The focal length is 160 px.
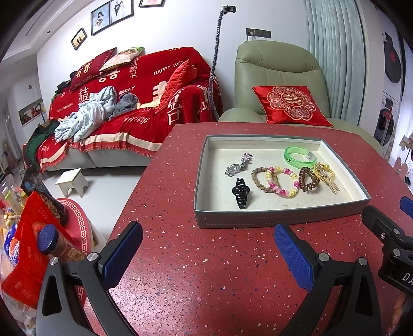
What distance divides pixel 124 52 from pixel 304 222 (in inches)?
74.53

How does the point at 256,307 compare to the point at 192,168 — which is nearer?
the point at 256,307

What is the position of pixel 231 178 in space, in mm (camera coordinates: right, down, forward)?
(44, 17, 276)

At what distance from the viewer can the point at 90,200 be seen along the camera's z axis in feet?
3.38

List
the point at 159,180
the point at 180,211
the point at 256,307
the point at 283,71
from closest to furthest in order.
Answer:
1. the point at 256,307
2. the point at 180,211
3. the point at 159,180
4. the point at 283,71

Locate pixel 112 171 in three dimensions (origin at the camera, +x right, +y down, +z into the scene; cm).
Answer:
(-88.1, 1.8, 132.1)

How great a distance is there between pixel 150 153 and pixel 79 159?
0.76 metres

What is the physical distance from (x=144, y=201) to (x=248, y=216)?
0.17 meters

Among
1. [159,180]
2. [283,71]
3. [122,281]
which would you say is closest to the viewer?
[122,281]

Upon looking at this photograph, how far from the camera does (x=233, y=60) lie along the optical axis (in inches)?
52.18

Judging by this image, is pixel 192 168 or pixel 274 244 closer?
pixel 274 244

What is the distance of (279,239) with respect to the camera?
0.09 meters

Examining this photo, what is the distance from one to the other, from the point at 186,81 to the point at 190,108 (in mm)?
291

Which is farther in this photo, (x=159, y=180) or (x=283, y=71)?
(x=283, y=71)

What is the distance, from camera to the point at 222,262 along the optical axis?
16.1cm

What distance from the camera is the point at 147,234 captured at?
0.653 ft

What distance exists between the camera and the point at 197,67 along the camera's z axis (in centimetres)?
122.7

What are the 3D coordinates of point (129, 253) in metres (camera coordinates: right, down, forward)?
(-0.046, 0.050, 0.077)

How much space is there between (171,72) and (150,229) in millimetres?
1416

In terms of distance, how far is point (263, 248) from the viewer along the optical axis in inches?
6.60

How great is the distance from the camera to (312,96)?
0.92 metres

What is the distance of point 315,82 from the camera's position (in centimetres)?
90.4

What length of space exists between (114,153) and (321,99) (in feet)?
5.25
